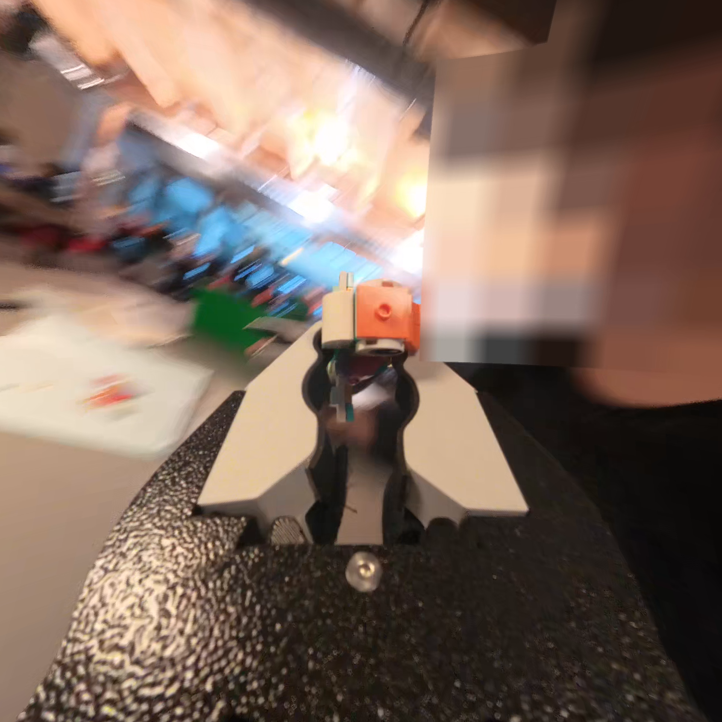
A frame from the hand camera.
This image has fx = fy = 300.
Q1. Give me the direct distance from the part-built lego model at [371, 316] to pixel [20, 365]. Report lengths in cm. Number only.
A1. 36

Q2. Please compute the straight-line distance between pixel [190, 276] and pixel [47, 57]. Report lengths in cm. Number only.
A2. 387

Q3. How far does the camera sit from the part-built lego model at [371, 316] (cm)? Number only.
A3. 9

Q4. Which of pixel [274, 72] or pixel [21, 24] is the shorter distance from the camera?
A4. pixel [21, 24]

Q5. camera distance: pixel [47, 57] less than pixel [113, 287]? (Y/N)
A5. N

